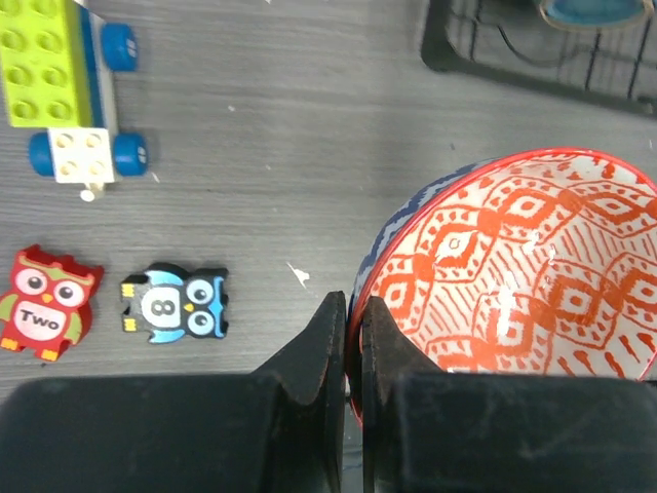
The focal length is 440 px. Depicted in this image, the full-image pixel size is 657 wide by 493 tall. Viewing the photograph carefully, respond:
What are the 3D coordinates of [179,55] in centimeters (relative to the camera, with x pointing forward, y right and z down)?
(29.3, -9.6, -12.3)

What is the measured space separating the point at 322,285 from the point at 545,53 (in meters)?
0.239

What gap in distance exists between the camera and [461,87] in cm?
31.6

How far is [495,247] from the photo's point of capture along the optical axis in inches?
6.22

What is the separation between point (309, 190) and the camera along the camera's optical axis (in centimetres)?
32.2

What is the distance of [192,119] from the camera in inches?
11.92

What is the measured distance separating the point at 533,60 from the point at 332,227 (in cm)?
19.3

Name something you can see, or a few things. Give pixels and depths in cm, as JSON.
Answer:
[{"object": "red patterned bowl", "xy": [531, 258], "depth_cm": 15.9}]

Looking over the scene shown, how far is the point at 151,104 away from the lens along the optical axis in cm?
29.8

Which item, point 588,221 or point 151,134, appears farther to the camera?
point 151,134

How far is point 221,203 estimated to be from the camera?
31.8 centimetres

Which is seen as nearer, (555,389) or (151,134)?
(555,389)

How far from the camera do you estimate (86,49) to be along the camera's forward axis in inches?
9.78

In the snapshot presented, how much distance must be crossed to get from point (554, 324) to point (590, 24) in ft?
0.671

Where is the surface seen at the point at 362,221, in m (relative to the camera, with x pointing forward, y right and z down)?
(0.332, 0.026, -0.019)

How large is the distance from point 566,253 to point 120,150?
25.4 centimetres

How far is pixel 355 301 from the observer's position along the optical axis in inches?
4.84

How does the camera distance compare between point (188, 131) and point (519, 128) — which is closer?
point (188, 131)
